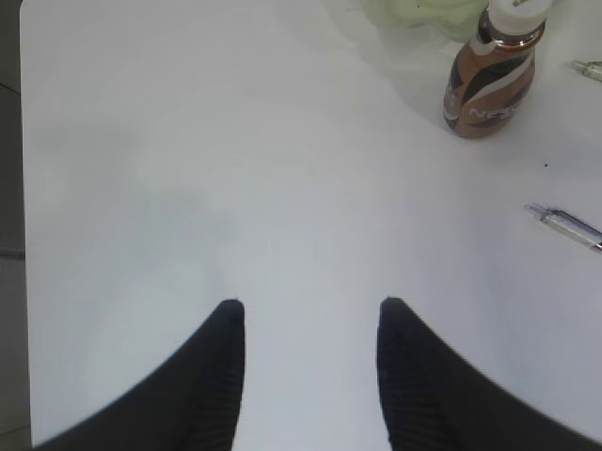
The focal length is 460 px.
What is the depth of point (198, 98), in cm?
47.0
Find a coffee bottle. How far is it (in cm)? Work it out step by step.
Location: (494, 79)
Edges: (456, 55), (533, 75)
Apparent span = sqrt((533 - 456)^2 + (75 - 55)^2) = 80 px
Physical span ≈ 5.3 cm
Depth = focal length * physical span / apparent span = 460 * 5.3 / 80 = 30.5 cm
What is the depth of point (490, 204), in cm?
39.4
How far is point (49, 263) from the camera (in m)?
0.469
